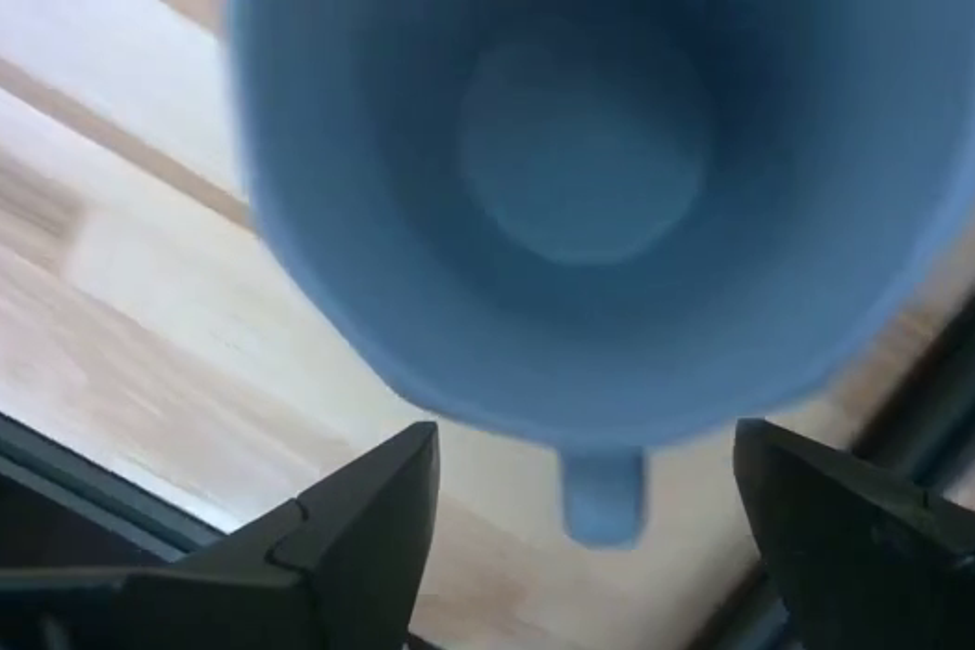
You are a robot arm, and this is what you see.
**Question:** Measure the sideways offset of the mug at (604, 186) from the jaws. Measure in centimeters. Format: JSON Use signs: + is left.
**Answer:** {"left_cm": -0.9}

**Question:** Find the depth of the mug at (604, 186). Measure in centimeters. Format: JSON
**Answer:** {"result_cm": 16.0}

